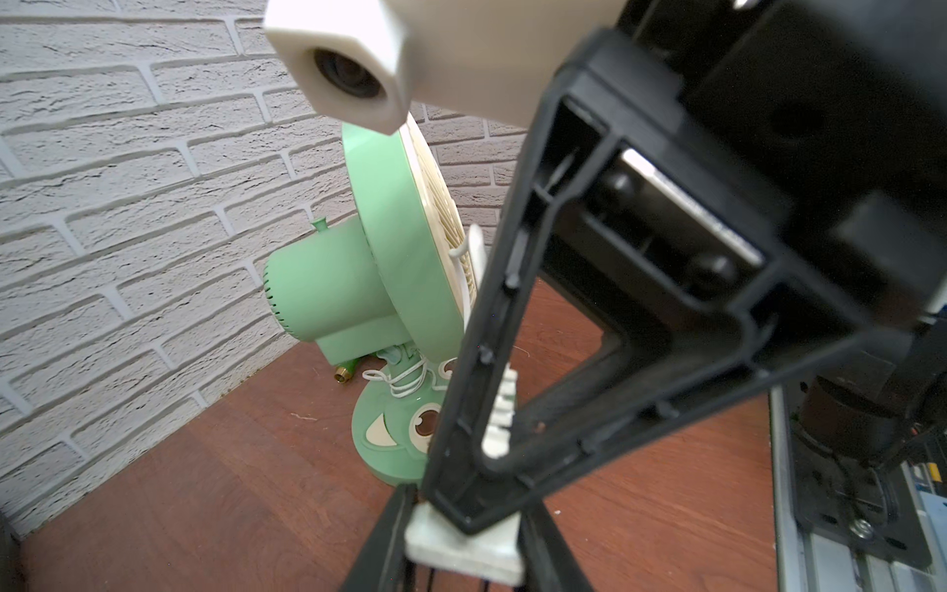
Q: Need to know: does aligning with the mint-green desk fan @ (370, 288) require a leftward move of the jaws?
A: Yes.
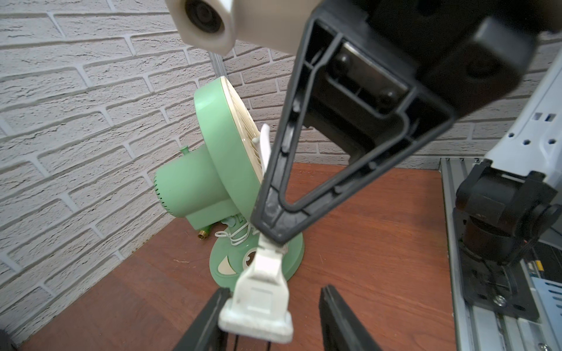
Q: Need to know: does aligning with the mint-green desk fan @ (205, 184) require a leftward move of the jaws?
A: Yes.
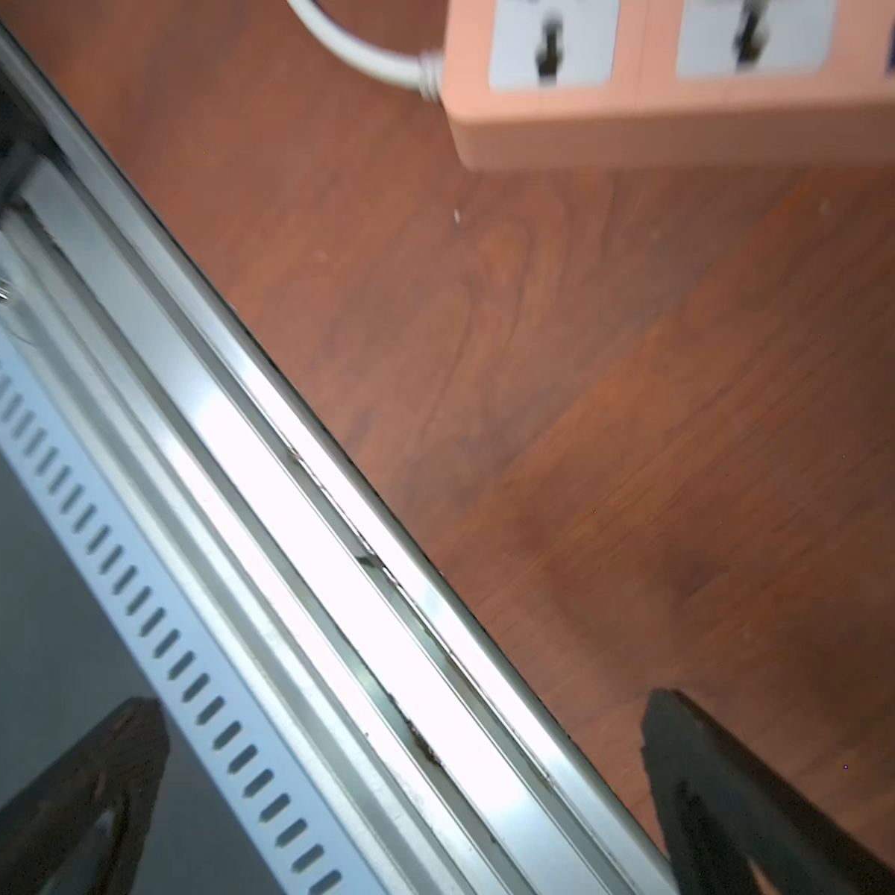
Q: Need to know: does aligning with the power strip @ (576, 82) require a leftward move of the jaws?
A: No.
